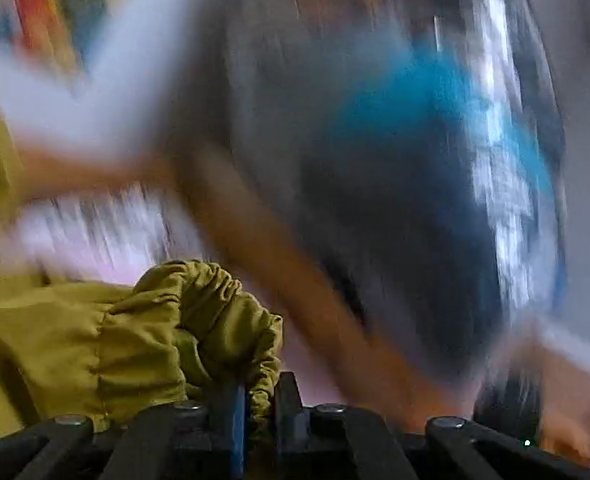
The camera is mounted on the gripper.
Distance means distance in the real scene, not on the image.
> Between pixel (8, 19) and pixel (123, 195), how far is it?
11.3 inches
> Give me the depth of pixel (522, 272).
20.1 inches
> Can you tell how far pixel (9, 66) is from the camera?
23.6 inches
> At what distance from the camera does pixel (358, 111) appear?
22.7 inches
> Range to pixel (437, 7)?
23.8 inches
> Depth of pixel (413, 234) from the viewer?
21.0 inches
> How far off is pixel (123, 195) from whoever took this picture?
28.7 inches
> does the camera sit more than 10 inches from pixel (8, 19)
yes
